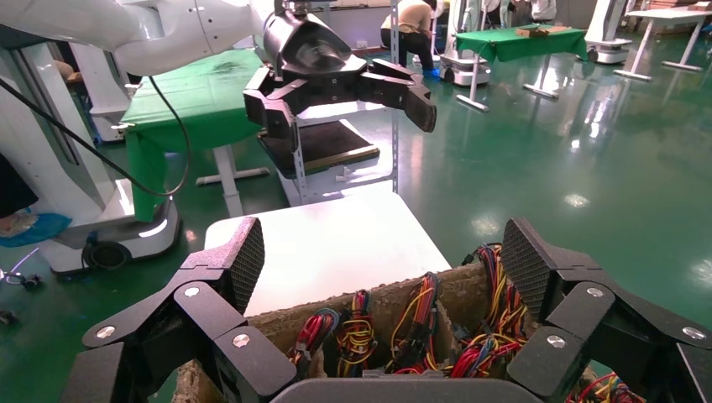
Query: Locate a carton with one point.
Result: <374, 306>
